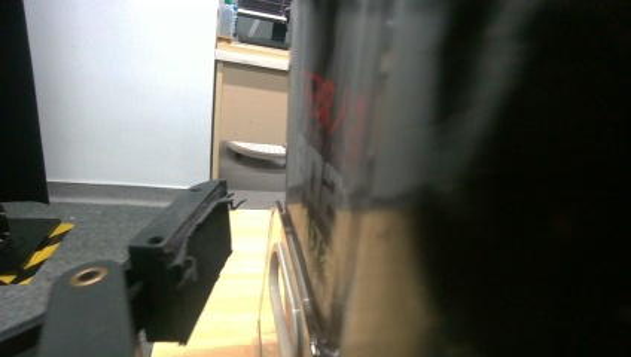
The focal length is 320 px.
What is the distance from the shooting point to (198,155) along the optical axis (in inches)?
59.02

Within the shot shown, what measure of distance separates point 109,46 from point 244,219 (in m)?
1.193

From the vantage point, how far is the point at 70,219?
131.8 cm

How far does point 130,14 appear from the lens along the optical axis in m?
1.205

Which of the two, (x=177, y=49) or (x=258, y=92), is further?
(x=258, y=92)

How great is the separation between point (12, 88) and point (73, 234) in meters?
0.549

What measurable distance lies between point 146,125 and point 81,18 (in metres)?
0.439

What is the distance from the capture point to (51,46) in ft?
3.933

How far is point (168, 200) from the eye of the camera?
1.545 metres

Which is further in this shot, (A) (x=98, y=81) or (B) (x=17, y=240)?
(A) (x=98, y=81)

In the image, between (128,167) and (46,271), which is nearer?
(46,271)

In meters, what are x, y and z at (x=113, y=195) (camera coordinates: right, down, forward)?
(-0.934, 0.079, 1.482)

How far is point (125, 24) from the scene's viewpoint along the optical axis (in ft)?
3.989

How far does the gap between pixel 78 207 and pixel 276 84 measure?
1.023 meters

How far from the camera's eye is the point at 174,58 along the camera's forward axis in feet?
4.269

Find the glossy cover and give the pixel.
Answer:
(335, 185)

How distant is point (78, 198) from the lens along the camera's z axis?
1.449 m

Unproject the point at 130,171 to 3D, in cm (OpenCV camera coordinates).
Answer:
(-84.9, -3.1, 146.7)
